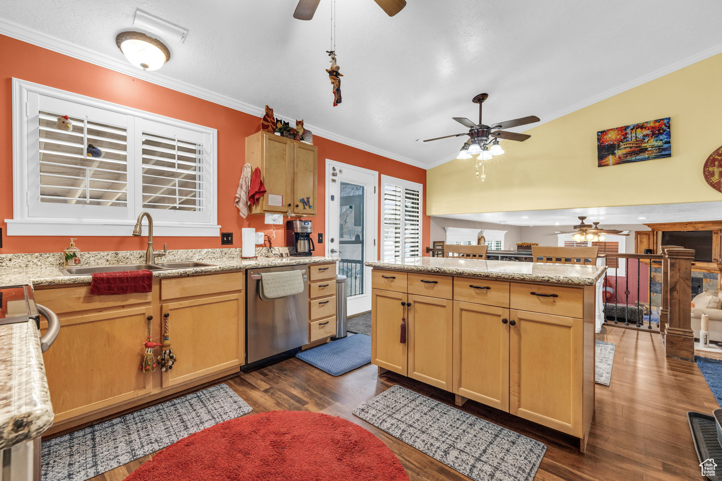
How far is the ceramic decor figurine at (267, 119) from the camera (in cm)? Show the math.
Edge pixels: (272, 108), (266, 131)
Physical size ≈ 24.4 cm
Size in the image = √((272 - 266)² + (131 - 108)²) = 24 px
Focal length ≈ 320 px
Depth = focal length × physical size / size in the image = 320 × 24.4 / 24 = 325.3 cm
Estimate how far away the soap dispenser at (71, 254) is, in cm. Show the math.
Edge pixels: (71, 238), (72, 266)
Physical size ≈ 20.3 cm
Size in the image = √((72 - 71)² + (266 - 238)²) = 28 px
Depth = focal length × physical size / size in the image = 320 × 20.3 / 28 = 232.0 cm
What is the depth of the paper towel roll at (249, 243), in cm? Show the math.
Edge pixels: (248, 227), (248, 258)
Physical size ≈ 30.3 cm
Size in the image = 258 - 227 = 31 px
Depth = focal length × physical size / size in the image = 320 × 30.3 / 31 = 312.8 cm
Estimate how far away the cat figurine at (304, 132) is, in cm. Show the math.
Edge pixels: (302, 119), (306, 142)
Physical size ≈ 26.0 cm
Size in the image = √((306 - 302)² + (142 - 119)²) = 23 px
Depth = focal length × physical size / size in the image = 320 × 26.0 / 23 = 361.7 cm
